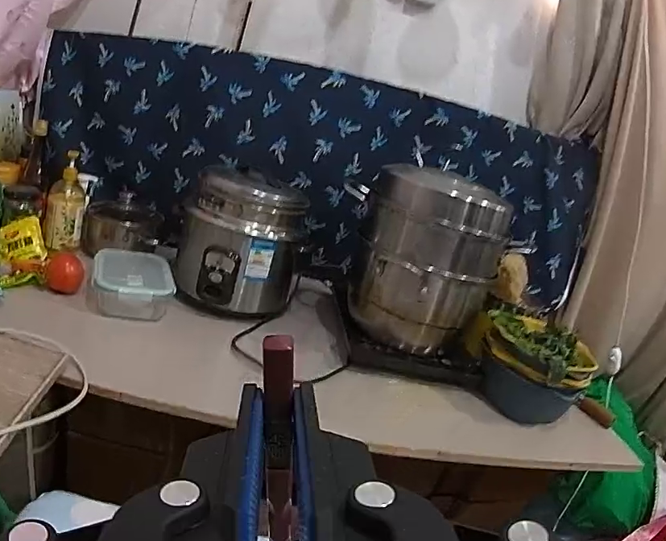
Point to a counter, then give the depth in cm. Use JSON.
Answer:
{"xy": [196, 358], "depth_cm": 77.1}

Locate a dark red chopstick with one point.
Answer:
(279,519)

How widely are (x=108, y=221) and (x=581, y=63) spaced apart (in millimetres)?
1251

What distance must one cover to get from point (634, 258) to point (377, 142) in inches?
29.12

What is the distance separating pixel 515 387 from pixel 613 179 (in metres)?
0.633

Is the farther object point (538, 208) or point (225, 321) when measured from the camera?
point (538, 208)

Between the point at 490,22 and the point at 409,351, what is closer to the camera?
the point at 409,351

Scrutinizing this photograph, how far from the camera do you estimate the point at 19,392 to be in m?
0.496

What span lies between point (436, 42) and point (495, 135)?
29.6cm

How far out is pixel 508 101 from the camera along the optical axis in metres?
1.276

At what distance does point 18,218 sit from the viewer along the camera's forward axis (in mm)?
833

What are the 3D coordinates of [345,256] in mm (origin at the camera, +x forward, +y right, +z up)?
(1259, 31, 36)

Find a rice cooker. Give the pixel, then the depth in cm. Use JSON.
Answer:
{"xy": [237, 249], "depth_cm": 88.9}

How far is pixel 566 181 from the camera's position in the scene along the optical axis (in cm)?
118.1

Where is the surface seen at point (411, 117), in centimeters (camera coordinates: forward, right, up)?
(113.4, 19.1, 36.3)

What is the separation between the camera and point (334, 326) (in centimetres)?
106.1

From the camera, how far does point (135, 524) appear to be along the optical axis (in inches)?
2.57

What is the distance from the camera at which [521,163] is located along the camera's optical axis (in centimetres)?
120.4

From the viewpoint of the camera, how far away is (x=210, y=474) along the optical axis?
3.37 inches

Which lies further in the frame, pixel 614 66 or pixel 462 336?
pixel 614 66
